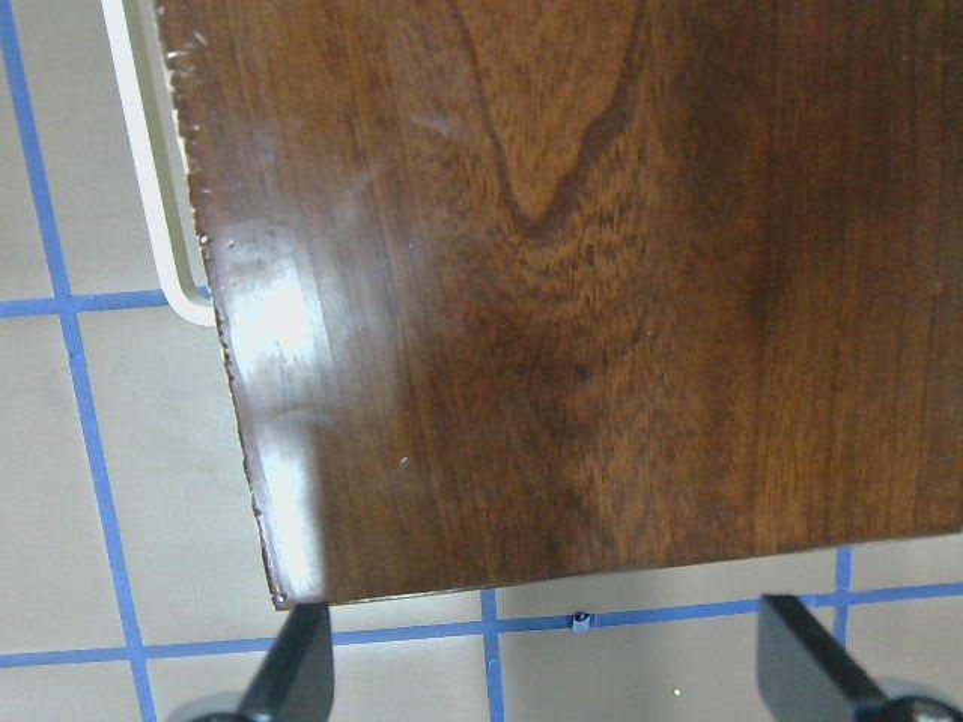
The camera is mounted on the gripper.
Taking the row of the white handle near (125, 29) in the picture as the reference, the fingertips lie below it.
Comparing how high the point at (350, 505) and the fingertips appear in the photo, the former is higher.
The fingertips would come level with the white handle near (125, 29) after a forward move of 0.10 m.
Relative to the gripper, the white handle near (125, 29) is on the left.
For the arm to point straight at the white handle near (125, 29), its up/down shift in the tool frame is 0.17 m up.
